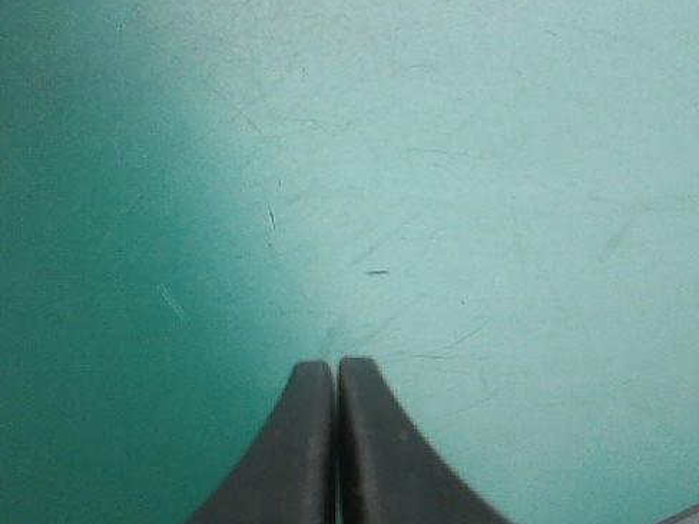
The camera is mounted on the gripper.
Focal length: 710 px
> Can you estimate how far the spot at pixel (133, 344) is from the teal-green cover @ (19, 274) in centimeters? Just the number.
5.9
> Roughly how far is the spot at pixel (638, 128) from the spot at pixel (179, 36) in the actual scene in centimeters? Just the number.
20.8
> Straight-line distance, the spot at pixel (353, 99) to the spot at pixel (403, 103) in centimeters? Just the number.
2.2
> If you measured straight from the spot at pixel (327, 165) to the spot at pixel (615, 143) with a ruler, what would you get in centimeters? Just the number.
12.3
> At what distance from the camera does the teal-green cover @ (19, 274) appear in centimeters? Just the number.
29.7
> Report the depth value at the spot at pixel (179, 36). Answer in centimeters. Just the number.
32.1
> Checking: how far is the spot at pixel (403, 103) from my camera right now in centimeters? Just the number.
31.2
